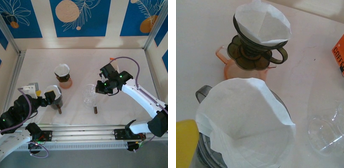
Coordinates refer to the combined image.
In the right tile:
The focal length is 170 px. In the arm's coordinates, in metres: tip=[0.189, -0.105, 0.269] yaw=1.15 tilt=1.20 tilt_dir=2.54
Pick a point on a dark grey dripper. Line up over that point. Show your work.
Dark grey dripper: at (202, 92)
Spot straight below the gripper: (238, 161)
Offset right in the picture: about -0.051 m
Offset up in the picture: about 0.064 m
Picture right, in the arm's axes = (cos(yaw), sin(yaw)) = (cos(1.15), sin(1.15)) = (0.408, 0.913)
Picture up, in the arm's axes = (-sin(yaw), cos(yaw)) = (-0.913, 0.408)
Move = offset right * picture right + offset up * picture up = -0.051 * (0.408, 0.913) + 0.064 * (-0.913, 0.408) = (-0.079, -0.020) m
Target = tip + move = (0.189, -0.105) + (-0.079, -0.020) = (0.110, -0.125) m
Distance to move = sqrt((-0.079)^2 + (-0.020)^2) = 0.081 m
Lined up before moving (within 0.02 m)? 0.081 >= 0.02, so no
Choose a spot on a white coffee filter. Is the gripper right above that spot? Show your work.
White coffee filter: at (244, 121)
Spot straight below the gripper: (238, 161)
Offset right in the picture: about 0.005 m
Offset up in the picture: about 0.049 m
Picture right, in the arm's axes = (cos(yaw), sin(yaw)) = (cos(1.15), sin(1.15)) = (0.408, 0.913)
Picture up, in the arm's axes = (-sin(yaw), cos(yaw)) = (-0.913, 0.408)
Move = offset right * picture right + offset up * picture up = 0.005 * (0.408, 0.913) + 0.049 * (-0.913, 0.408) = (-0.043, 0.025) m
Target = tip + move = (0.189, -0.105) + (-0.043, 0.025) = (0.146, -0.080) m
Distance to move = sqrt((-0.043)^2 + 0.025^2) = 0.050 m
Lined up (within 0.02 m)? 0.050 >= 0.02, so no
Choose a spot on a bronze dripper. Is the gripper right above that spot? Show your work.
Bronze dripper: at (250, 52)
Spot straight below the gripper: (238, 161)
Offset right in the picture: about 0.004 m
Offset up in the picture: about 0.190 m
Picture right, in the arm's axes = (cos(yaw), sin(yaw)) = (cos(1.15), sin(1.15)) = (0.408, 0.913)
Picture up, in the arm's axes = (-sin(yaw), cos(yaw)) = (-0.913, 0.408)
Move = offset right * picture right + offset up * picture up = 0.004 * (0.408, 0.913) + 0.190 * (-0.913, 0.408) = (-0.172, 0.081) m
Target = tip + move = (0.189, -0.105) + (-0.172, 0.081) = (0.017, -0.024) m
Distance to move = sqrt((-0.172)^2 + 0.081^2) = 0.190 m
Lined up (within 0.02 m)? 0.190 >= 0.02, so no
